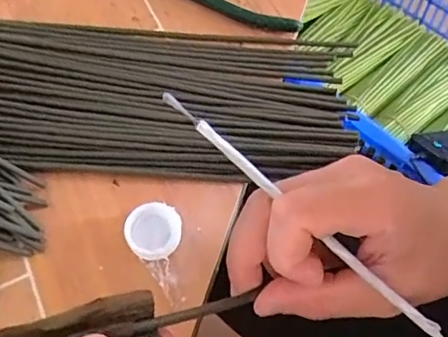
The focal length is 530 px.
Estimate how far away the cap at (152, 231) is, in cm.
31.7
